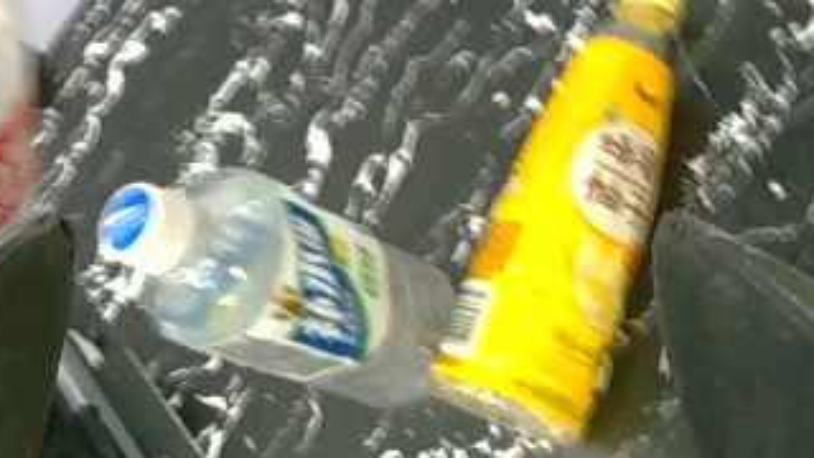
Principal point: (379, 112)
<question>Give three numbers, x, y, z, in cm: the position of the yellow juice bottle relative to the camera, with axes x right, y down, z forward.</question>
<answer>(6.3, 8.6, 40.3)</answer>
